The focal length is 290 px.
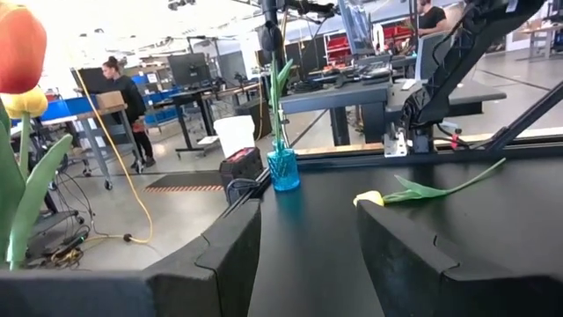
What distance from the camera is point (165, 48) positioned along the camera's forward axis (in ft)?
16.751

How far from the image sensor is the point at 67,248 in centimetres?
228.1

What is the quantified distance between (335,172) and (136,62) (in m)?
5.550

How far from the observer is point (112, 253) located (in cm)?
214.3

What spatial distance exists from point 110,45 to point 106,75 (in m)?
1.275

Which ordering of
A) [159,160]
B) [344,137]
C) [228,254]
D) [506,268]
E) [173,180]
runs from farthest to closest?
[159,160]
[173,180]
[344,137]
[506,268]
[228,254]

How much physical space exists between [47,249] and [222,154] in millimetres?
2225

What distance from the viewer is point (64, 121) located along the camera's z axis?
323.8 cm

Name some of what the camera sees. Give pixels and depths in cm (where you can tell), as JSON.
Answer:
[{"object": "yellow tulip", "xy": [371, 197]}, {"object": "blue vase", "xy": [283, 167], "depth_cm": 63.7}]

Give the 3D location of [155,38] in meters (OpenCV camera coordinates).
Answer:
(-2.277, -2.169, 5.001)

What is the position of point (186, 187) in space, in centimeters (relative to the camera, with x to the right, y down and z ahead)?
(-106.9, 29.6, 313.4)

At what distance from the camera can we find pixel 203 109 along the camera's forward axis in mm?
4447

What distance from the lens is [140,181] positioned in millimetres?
3635

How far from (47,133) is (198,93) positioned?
1891 millimetres

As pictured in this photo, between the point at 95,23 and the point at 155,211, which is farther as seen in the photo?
the point at 95,23

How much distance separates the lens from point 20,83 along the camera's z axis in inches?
5.46

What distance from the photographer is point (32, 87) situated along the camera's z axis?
0.472ft

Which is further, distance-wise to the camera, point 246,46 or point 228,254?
point 246,46
